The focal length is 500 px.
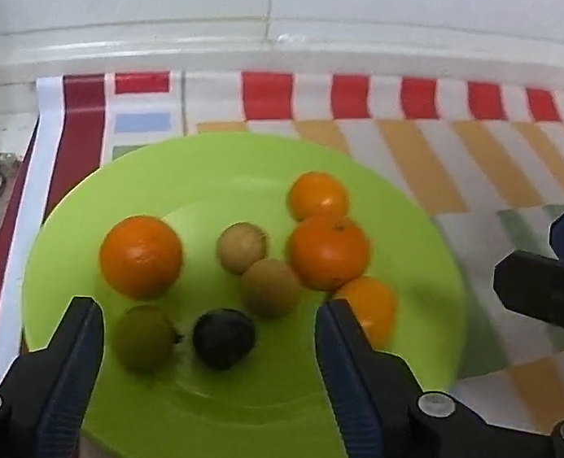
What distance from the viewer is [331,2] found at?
362mm

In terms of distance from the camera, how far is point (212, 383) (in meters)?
0.212

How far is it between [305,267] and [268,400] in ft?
0.219

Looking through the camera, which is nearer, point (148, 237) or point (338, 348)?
point (338, 348)

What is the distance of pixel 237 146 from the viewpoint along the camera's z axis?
311mm

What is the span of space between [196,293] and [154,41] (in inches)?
8.13

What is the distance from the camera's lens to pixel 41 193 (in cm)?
28.7

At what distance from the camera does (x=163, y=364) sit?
0.685 ft

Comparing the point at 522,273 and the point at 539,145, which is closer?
the point at 522,273

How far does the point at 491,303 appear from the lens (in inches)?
10.68

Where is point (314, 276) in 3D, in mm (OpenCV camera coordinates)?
(16, 23, 242)

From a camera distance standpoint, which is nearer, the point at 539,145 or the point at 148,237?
the point at 148,237

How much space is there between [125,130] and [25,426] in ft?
0.976

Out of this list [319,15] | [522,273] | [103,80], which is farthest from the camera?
[319,15]

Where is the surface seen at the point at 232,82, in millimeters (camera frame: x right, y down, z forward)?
(-36, -111, 366)

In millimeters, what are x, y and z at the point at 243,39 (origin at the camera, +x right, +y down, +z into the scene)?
(-27, -146, 366)

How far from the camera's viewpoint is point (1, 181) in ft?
0.994

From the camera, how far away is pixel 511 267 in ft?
0.462

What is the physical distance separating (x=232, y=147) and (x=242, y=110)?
7.3cm

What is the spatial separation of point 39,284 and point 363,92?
0.952ft

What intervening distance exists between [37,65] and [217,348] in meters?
0.258

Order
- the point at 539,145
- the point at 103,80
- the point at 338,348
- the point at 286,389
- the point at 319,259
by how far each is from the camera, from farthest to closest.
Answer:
the point at 539,145 → the point at 103,80 → the point at 319,259 → the point at 286,389 → the point at 338,348

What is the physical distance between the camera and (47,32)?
0.321 m
